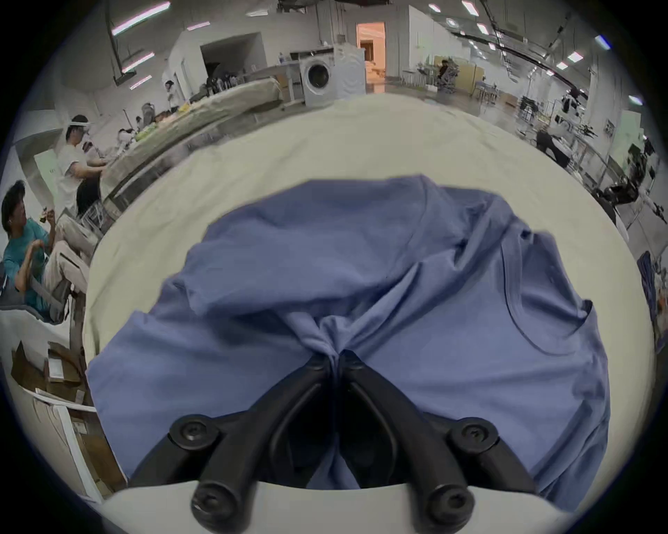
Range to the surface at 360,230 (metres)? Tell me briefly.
In this image, the depth of the surface at 360,230 is roughly 0.138 m.
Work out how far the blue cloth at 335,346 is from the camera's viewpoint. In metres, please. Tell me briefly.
The camera sees the blue cloth at 335,346 at a depth of 0.103 m.
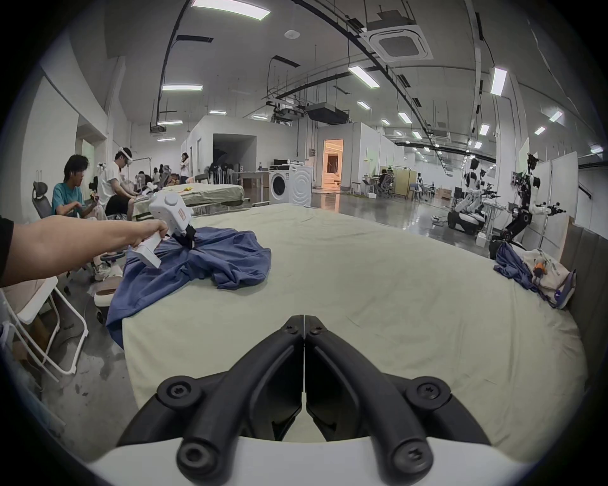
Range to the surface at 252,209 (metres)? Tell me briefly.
In this image, the depth of the surface at 252,209 is roughly 1.209 m.
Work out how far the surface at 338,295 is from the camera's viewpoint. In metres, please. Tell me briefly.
The camera sees the surface at 338,295 at a depth of 0.373 m.
